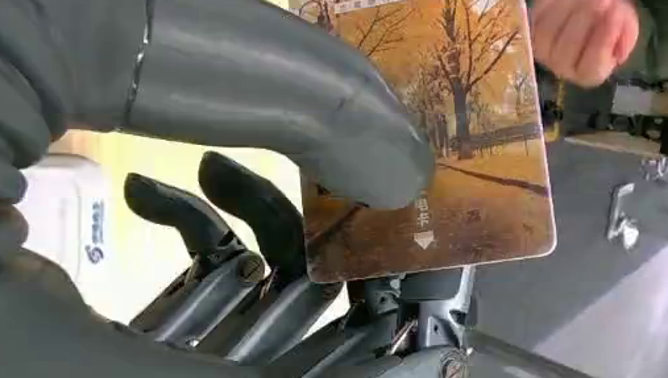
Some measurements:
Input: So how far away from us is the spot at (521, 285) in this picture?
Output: roughly 264.4 centimetres
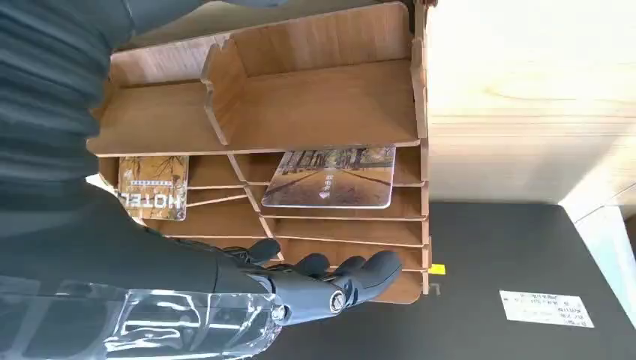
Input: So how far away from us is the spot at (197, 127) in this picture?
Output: roughly 18.1 centimetres
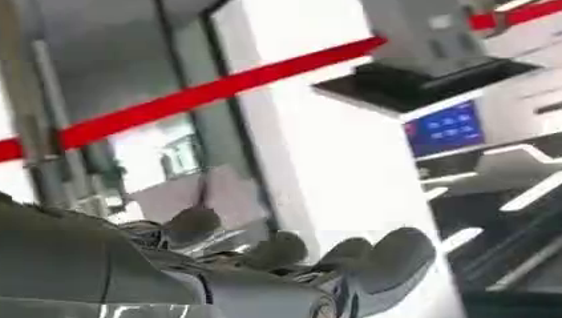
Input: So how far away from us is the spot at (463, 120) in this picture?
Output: roughly 639.7 centimetres
